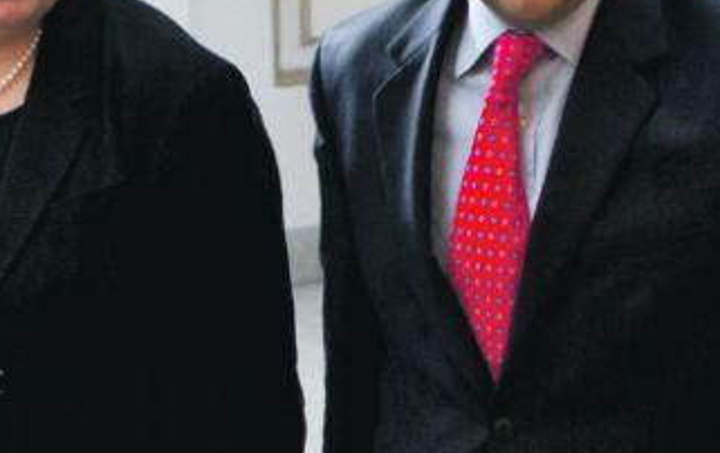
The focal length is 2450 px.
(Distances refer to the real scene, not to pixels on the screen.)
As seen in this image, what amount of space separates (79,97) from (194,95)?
0.11 metres

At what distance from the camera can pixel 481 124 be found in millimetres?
2132

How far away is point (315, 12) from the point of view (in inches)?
332

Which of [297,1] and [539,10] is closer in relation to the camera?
[539,10]

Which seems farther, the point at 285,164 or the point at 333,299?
the point at 285,164

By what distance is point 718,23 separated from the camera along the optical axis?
210cm

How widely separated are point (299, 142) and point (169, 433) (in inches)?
240

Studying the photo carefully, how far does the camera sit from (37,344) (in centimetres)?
231

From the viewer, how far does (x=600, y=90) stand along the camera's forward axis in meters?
2.08

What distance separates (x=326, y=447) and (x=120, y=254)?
269mm

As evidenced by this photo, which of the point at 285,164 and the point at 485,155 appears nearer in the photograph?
the point at 485,155

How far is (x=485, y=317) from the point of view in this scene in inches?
83.9

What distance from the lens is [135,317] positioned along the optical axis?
2.34 meters

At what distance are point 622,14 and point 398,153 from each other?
0.23 meters

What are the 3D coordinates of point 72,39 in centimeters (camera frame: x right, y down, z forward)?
(-28, -18, 239)

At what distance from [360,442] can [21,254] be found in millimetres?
365

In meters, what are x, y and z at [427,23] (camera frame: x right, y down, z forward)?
(0.06, -0.18, 2.22)

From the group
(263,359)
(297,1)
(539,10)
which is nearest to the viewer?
(539,10)

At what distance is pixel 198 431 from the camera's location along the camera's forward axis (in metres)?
2.40

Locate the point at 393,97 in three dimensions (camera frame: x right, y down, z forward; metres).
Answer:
(0.03, -0.12, 2.19)

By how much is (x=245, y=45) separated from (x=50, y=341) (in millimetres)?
5969

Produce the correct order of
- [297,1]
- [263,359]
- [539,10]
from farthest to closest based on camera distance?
1. [297,1]
2. [263,359]
3. [539,10]

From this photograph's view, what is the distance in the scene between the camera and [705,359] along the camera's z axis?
81.0 inches
